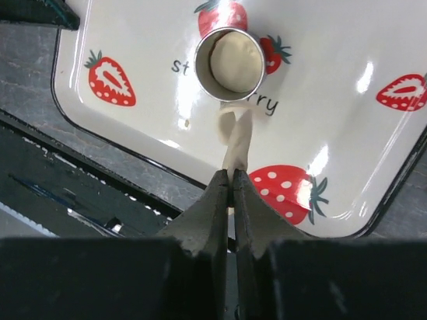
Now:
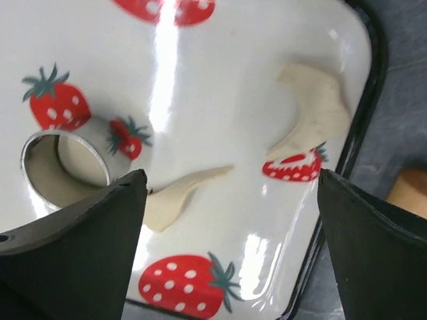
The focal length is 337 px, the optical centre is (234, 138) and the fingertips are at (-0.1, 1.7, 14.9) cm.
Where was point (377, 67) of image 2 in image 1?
out of view
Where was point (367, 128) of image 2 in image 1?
out of view
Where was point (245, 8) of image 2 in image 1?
out of view
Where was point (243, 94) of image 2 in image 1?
[378, 29]
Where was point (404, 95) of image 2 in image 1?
out of view
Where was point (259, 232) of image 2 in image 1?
[356, 153]
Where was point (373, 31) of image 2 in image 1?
out of view
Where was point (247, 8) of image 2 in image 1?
out of view
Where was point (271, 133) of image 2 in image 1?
[393, 66]
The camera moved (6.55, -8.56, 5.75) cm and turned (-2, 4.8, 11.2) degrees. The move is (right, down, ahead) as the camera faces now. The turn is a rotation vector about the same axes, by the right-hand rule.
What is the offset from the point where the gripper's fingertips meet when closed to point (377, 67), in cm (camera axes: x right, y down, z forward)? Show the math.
Same point in image 1: out of view, so can't triangulate
Depth ~ 18.2 cm
Right of the camera = (x - centre x) * depth / focal length = (377 - 234) * 18.2 / 337 = 7.7 cm
Down from the camera = (y - centre y) * depth / focal length = (67 - 138) * 18.2 / 337 = -3.8 cm
Offset = (right, down, depth) - fingertips = (7.7, -3.8, 18.2) - (-0.1, 1.7, 14.9) = (7.8, -5.5, 3.3) cm
Would the fingertips close on that exact spot? no
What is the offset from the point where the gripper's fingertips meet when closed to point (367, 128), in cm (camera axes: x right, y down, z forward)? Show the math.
Same point in image 1: out of view, so can't triangulate
Depth ~ 19.9 cm
Right of the camera = (x - centre x) * depth / focal length = (367 - 234) * 19.9 / 337 = 7.9 cm
Down from the camera = (y - centre y) * depth / focal length = (128 - 138) * 19.9 / 337 = -0.6 cm
Offset = (right, down, depth) - fingertips = (7.9, -0.6, 19.9) - (-0.1, 1.7, 14.9) = (8.0, -2.3, 5.0) cm
Would the fingertips close on that exact spot? no
